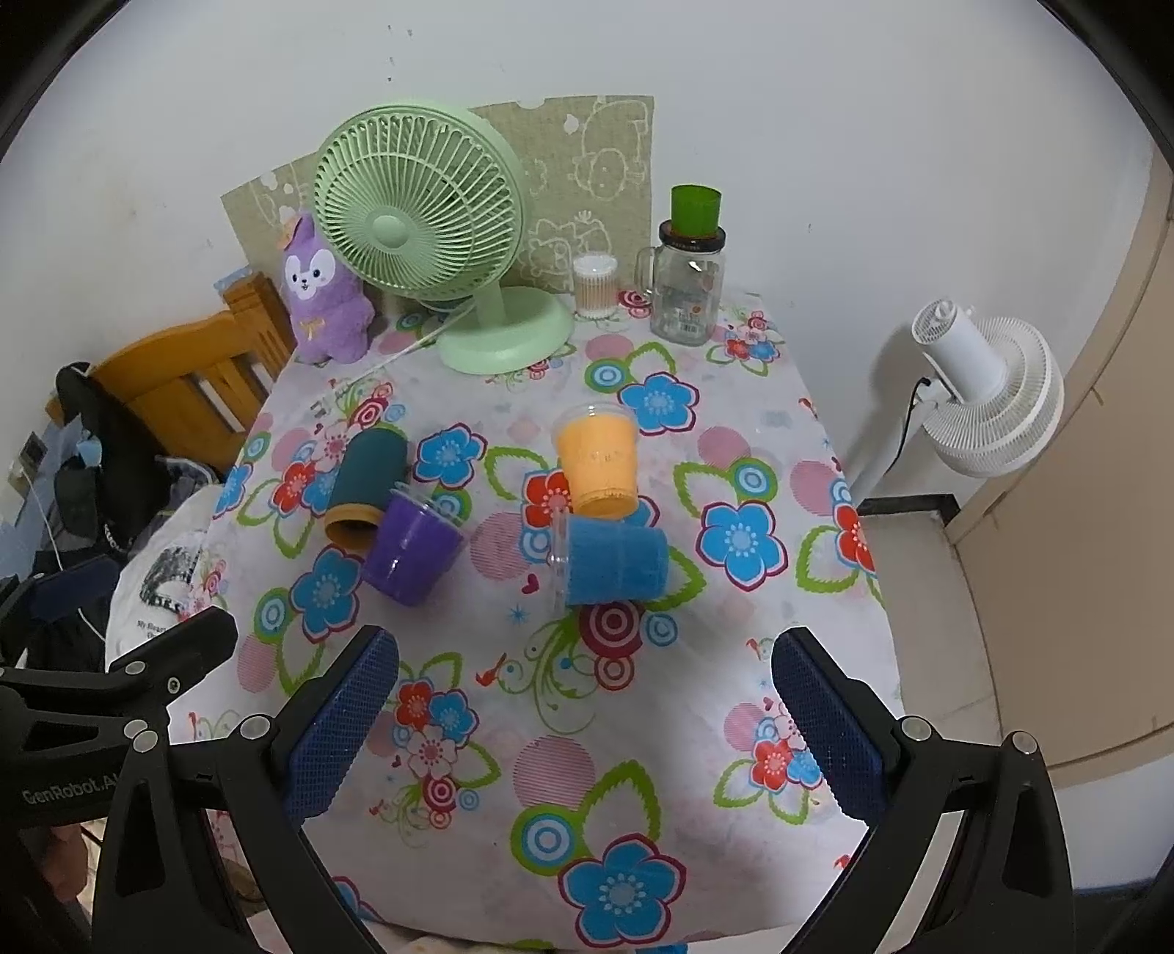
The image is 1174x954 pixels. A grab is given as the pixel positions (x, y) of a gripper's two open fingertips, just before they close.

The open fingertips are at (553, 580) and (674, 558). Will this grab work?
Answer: Yes

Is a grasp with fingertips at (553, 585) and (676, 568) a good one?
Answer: Yes

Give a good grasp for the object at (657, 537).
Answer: [[608, 620], [614, 514]]

